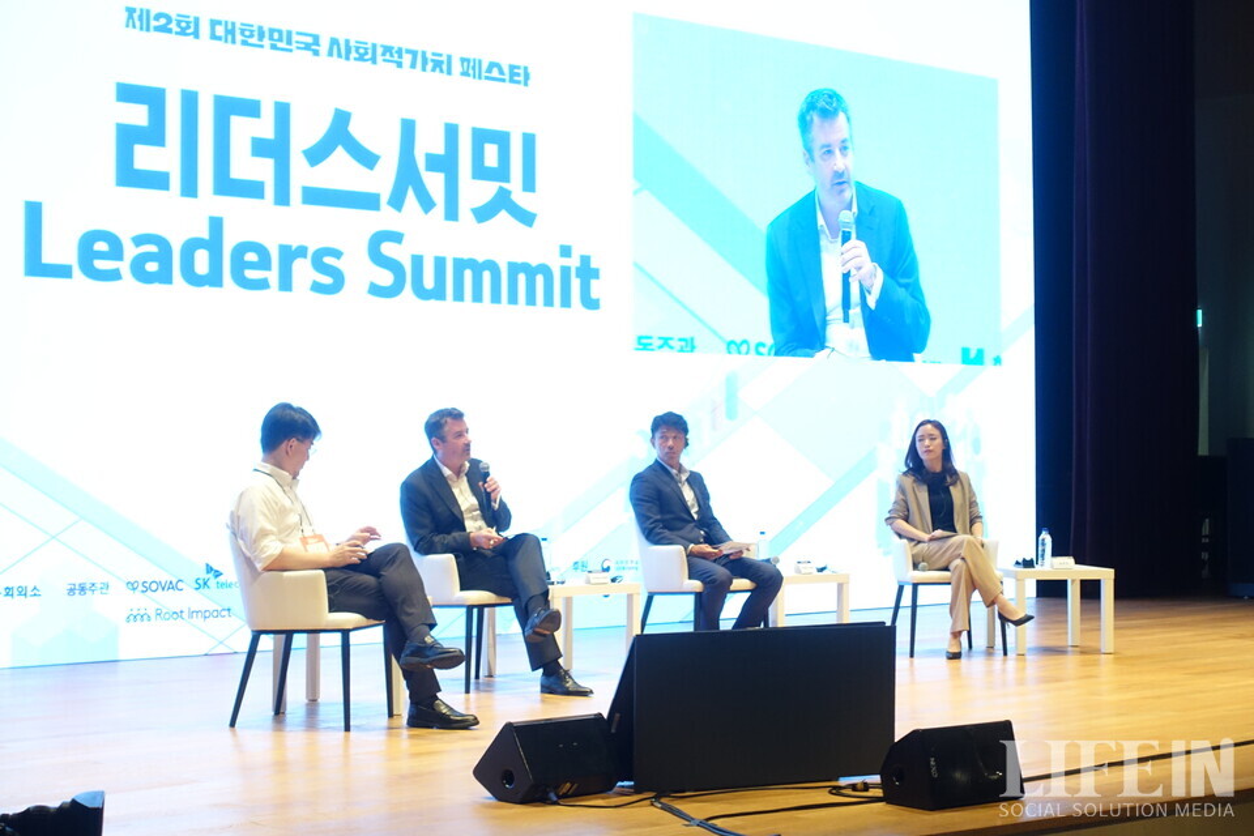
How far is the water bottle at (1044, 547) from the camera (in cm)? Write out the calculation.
Opposite edges: (1044, 527), (1044, 568)
Actual size ~ 22.1 cm
Size in pixels = 568 - 527 = 41 px
Focal length ~ 2440 px
Depth = focal length * actual size / size in pixels = 2440 * 22.1 / 41 = 1315.2 cm
